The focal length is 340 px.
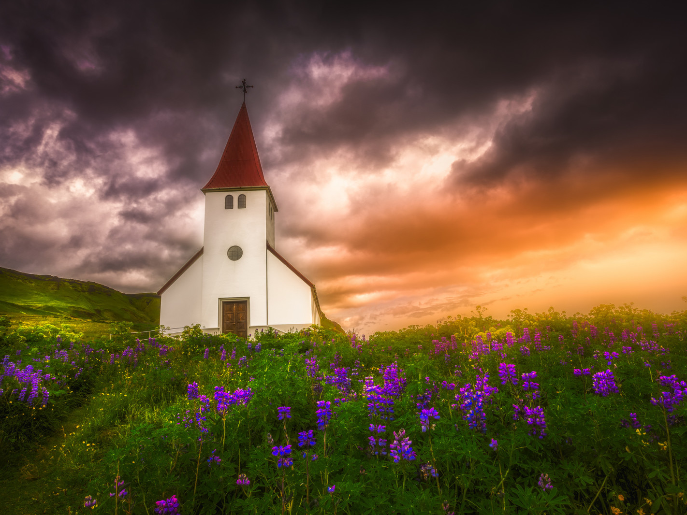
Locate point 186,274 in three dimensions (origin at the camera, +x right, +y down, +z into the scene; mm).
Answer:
(-10148, 1110, 21778)

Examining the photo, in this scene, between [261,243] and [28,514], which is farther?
[261,243]

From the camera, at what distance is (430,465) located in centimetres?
266

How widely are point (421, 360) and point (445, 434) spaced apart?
145 inches

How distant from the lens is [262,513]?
2.32 meters

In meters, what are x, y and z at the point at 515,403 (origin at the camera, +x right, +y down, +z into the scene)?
(1.59, 1.36, 3.08)

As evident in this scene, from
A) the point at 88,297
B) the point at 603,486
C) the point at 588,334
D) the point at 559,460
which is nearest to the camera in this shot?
the point at 603,486

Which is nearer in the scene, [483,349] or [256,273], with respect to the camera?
[483,349]

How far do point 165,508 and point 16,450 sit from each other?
461 centimetres

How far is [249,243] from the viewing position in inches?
870

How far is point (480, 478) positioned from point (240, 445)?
235 cm

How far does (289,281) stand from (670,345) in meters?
18.0

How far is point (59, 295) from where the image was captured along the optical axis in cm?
7216

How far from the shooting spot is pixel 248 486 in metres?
2.68

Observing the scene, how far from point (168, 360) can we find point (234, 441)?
7.45 metres

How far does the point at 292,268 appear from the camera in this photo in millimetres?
21665

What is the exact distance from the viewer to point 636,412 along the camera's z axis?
10.2 ft

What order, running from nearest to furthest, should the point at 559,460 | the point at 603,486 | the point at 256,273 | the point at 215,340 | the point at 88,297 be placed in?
the point at 603,486 → the point at 559,460 → the point at 215,340 → the point at 256,273 → the point at 88,297

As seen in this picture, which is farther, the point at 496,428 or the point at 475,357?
the point at 475,357

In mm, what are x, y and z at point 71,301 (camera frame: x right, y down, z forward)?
(-54837, 8932, 68337)

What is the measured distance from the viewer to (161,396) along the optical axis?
6.83 metres

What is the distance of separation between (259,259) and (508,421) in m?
19.9

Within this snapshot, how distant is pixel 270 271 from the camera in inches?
859
